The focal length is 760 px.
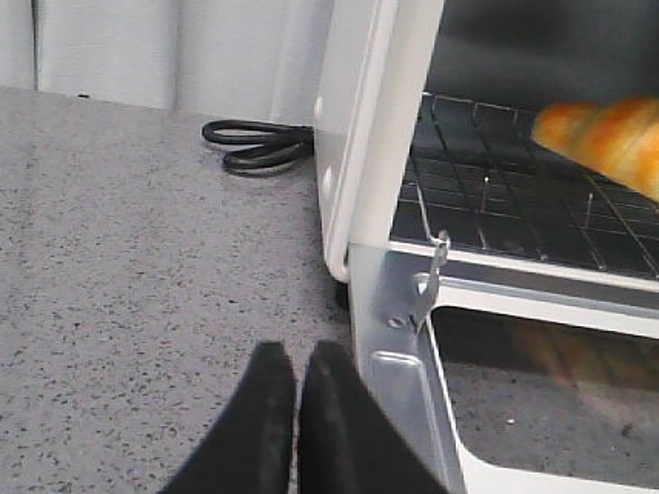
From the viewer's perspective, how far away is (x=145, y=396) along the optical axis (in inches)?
12.34

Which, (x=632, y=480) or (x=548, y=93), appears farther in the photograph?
(x=548, y=93)

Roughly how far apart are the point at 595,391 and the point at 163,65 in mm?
400

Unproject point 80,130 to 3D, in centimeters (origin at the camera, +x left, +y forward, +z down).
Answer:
(18.3, 54.9, -8.6)

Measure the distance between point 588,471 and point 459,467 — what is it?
9.4 cm

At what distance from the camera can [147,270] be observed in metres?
0.40

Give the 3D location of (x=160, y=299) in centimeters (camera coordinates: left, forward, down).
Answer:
(8.4, 37.7, 2.6)

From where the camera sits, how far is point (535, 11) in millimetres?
519

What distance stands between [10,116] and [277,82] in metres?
0.20

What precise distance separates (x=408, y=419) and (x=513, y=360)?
5.08 inches

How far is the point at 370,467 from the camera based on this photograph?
81 millimetres

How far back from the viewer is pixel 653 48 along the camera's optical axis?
0.53 m

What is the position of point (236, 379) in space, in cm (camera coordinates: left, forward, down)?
(4.0, 33.3, 5.7)

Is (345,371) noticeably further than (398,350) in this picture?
No

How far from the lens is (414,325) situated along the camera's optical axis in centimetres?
31.6

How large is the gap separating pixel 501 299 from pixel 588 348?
0.08 metres

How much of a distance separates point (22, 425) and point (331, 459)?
24.0 cm

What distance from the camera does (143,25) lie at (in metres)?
0.57

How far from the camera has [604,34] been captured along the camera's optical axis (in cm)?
52.5

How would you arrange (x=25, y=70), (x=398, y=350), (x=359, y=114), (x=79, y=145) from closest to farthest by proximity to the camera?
(x=398, y=350)
(x=359, y=114)
(x=79, y=145)
(x=25, y=70)

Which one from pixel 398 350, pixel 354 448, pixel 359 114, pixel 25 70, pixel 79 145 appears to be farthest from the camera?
pixel 25 70

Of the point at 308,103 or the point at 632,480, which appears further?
the point at 308,103

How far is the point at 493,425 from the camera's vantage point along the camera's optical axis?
33.7 centimetres
